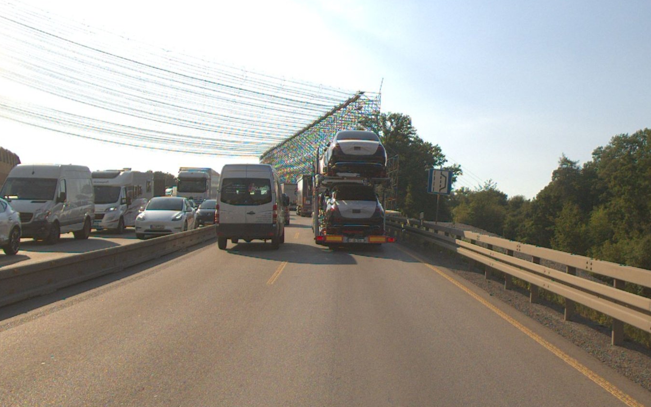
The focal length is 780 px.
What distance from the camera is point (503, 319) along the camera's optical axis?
1045 cm

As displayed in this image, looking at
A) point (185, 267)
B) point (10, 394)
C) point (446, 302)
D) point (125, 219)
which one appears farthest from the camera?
point (125, 219)

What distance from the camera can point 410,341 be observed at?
8.61 metres

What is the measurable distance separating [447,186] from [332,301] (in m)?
15.5

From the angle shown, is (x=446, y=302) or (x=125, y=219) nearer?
(x=446, y=302)

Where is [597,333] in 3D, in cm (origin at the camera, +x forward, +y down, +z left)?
(956, 155, -341)

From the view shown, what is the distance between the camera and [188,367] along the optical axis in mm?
7215

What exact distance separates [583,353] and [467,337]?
4.87ft

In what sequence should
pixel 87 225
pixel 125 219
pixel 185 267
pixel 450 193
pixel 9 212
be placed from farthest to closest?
pixel 125 219, pixel 87 225, pixel 450 193, pixel 9 212, pixel 185 267

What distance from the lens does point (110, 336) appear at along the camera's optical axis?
8.83 metres

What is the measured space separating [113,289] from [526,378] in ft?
28.7

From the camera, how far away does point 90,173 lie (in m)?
30.5

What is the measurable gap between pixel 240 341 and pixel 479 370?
109 inches

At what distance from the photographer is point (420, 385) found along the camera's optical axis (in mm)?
6610

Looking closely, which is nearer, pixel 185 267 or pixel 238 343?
pixel 238 343

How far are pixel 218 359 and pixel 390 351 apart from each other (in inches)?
70.4

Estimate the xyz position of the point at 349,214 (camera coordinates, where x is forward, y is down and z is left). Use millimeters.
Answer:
(24081, 312, -732)

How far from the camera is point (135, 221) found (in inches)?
1430

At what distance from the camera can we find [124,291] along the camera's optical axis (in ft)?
43.9

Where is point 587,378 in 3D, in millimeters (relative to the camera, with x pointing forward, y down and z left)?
(6913, 1515, -2377)

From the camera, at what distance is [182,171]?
63792 mm

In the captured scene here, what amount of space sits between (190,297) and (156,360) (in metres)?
5.01

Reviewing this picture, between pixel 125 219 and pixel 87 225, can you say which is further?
pixel 125 219
